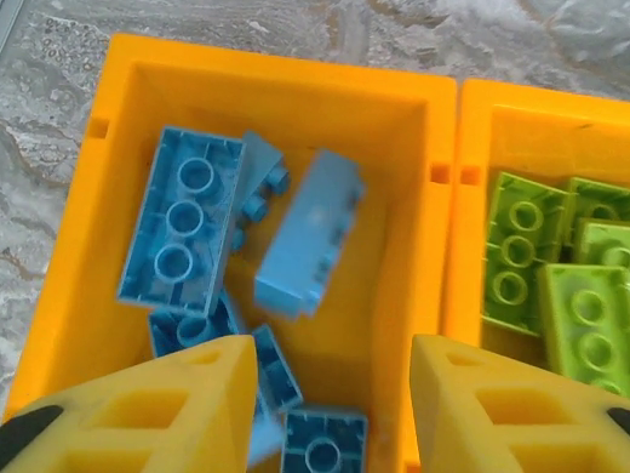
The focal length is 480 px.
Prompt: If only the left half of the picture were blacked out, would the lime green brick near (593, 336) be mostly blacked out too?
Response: No

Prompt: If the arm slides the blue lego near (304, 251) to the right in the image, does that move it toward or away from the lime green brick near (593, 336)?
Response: Toward

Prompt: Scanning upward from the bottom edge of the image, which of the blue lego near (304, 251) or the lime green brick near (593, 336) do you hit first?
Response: The lime green brick

